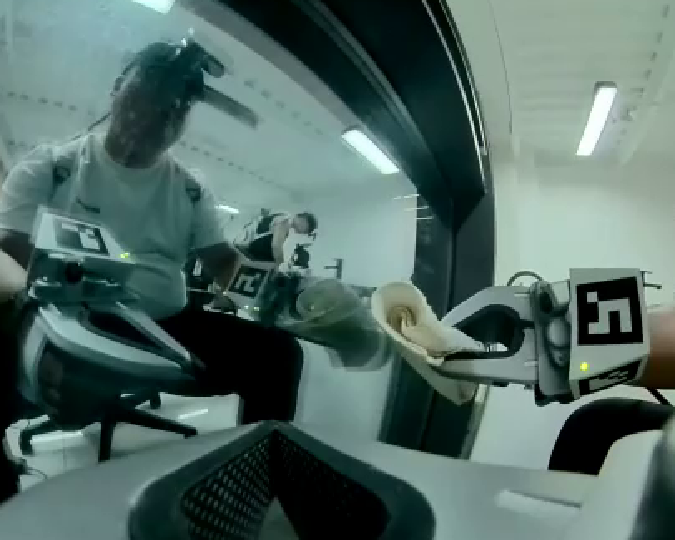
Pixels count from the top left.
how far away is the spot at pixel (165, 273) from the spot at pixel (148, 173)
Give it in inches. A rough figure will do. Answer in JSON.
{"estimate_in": 8}
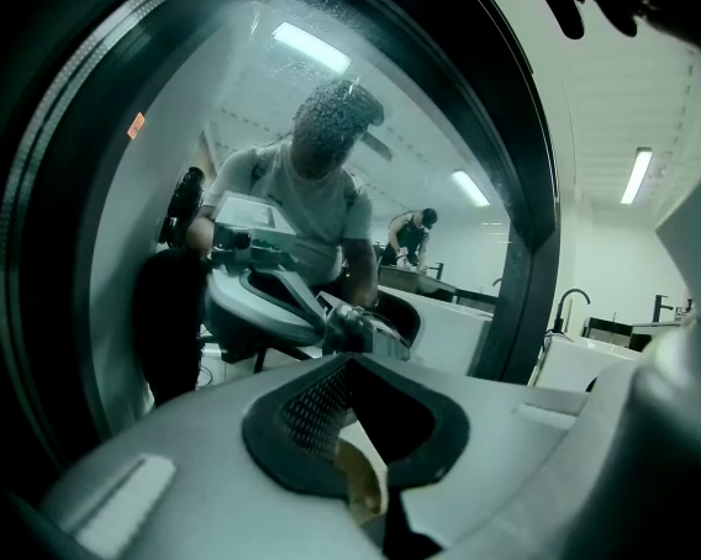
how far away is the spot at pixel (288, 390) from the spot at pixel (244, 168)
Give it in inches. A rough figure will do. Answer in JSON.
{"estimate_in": 20}
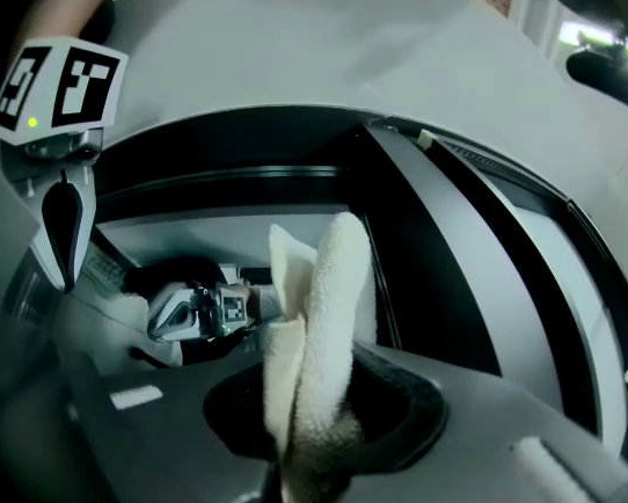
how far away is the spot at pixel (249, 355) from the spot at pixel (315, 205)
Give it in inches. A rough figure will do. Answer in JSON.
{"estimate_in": 13}
